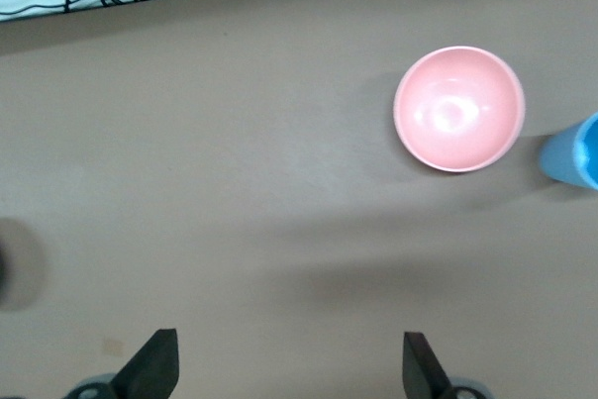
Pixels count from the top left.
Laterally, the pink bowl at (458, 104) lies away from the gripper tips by 0.178 metres right.
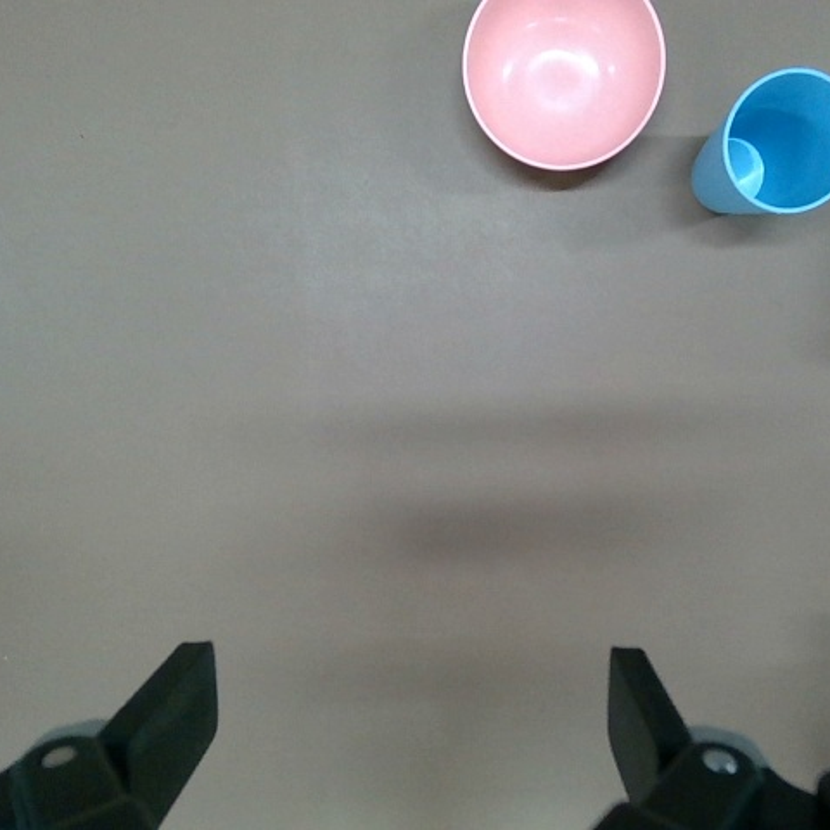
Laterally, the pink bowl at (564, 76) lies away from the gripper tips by 0.088 metres right.
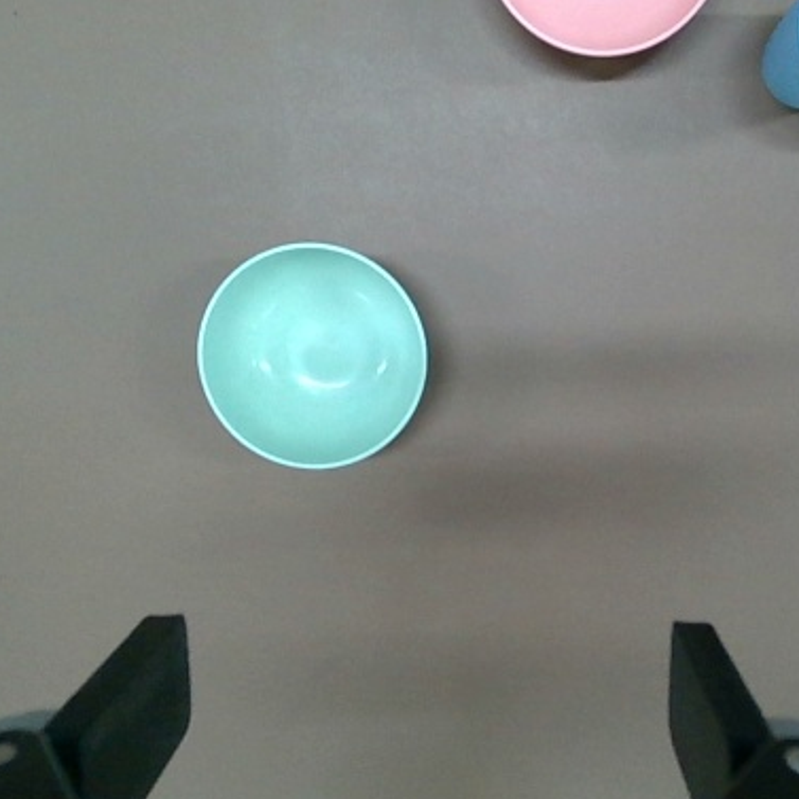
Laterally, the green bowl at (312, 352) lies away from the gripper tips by 0.100 metres left.
